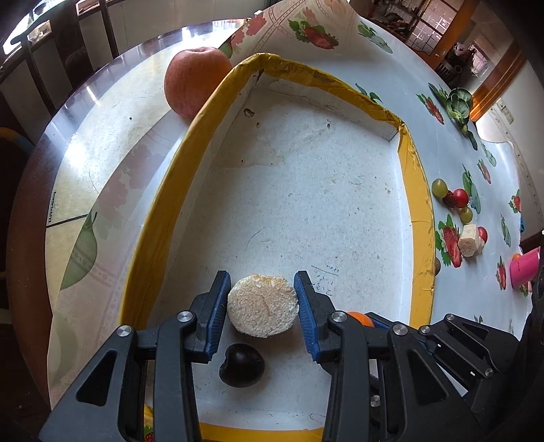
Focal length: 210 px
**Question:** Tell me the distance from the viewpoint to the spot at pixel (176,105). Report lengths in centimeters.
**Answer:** 15.4 centimeters

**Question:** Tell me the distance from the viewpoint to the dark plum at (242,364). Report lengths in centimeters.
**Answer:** 9.3 centimeters

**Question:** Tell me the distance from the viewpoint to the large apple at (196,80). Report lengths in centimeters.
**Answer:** 13.4 centimeters

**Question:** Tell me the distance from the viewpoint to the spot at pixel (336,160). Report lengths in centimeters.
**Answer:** 18.1 centimeters

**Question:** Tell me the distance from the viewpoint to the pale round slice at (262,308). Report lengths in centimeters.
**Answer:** 9.5 centimeters

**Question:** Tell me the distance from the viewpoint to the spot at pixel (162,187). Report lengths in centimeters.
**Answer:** 9.2 centimeters

